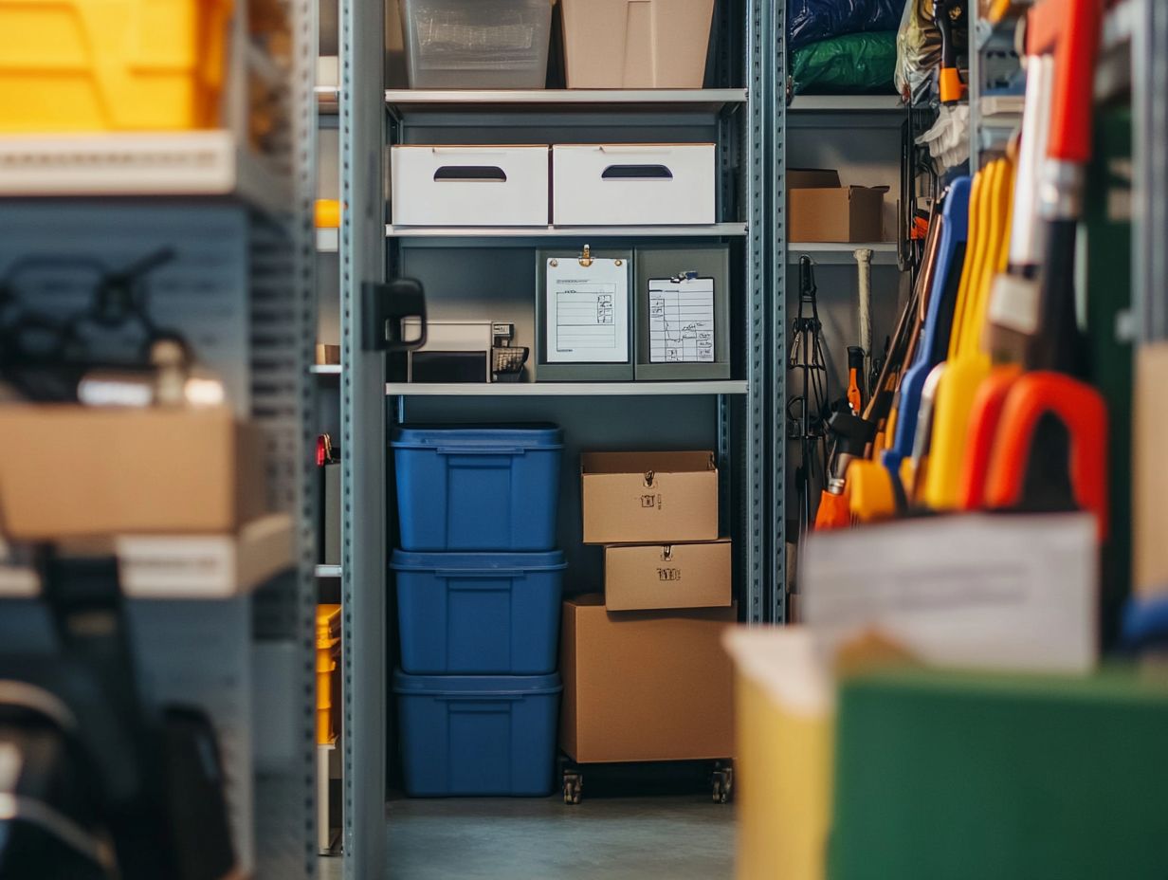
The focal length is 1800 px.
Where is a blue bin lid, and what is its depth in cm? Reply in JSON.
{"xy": [478, 559], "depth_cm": 462.8}
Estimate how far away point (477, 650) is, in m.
4.653
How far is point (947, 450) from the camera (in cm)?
295.8
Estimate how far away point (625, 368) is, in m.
4.634
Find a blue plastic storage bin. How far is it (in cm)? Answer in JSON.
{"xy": [478, 486], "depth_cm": 463.2}
